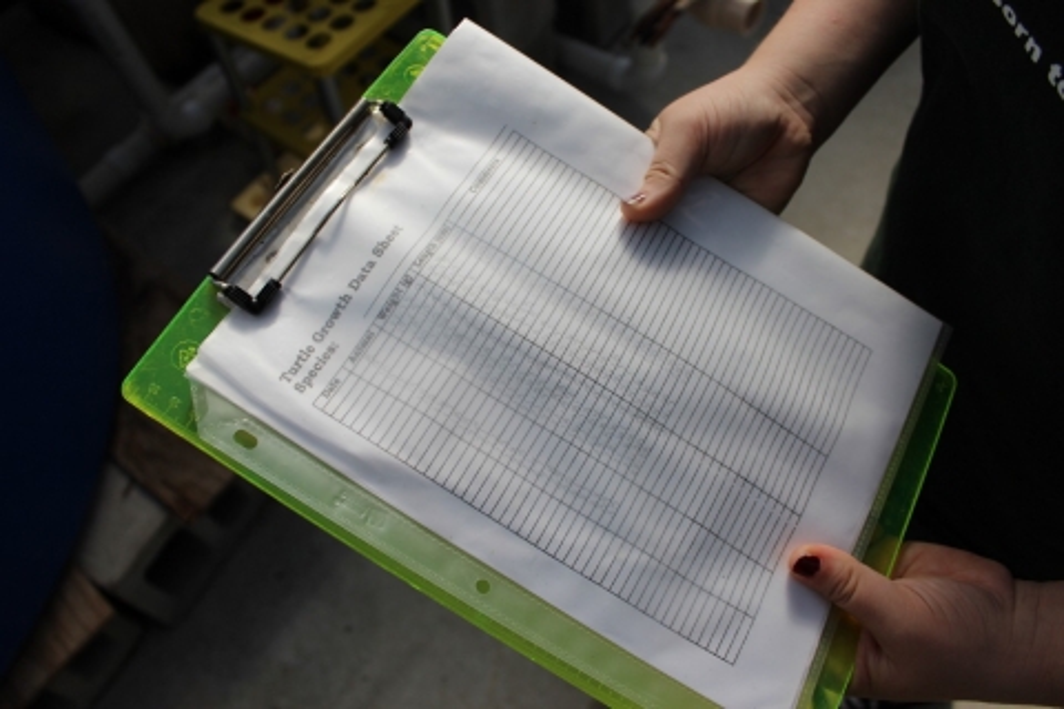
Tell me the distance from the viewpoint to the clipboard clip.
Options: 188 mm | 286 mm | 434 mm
434 mm
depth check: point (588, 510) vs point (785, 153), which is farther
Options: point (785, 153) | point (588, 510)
point (785, 153)
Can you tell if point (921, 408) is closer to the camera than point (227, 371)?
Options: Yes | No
No
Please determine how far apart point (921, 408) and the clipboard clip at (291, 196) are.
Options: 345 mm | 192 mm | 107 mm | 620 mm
345 mm
